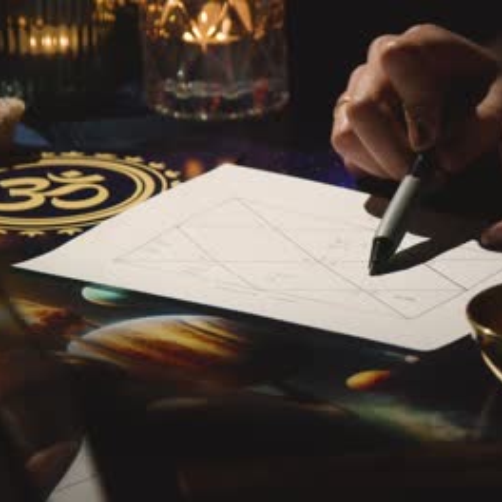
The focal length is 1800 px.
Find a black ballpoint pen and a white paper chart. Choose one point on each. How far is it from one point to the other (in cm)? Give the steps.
Black ballpoint pen: at (400, 212), depth ≈ 87.7 cm
White paper chart: at (291, 257), depth ≈ 87.0 cm
Offset across the image ≈ 5.7 cm
Depth offset = 87.7 - 87.0 = 0.7 cm
Distance = √(offset across the image² + depth offset²) = √(5.7² + 0.7²) = 5.7 cm
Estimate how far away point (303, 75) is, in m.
1.215
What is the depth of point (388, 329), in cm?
78.2
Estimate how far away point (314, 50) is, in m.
1.210
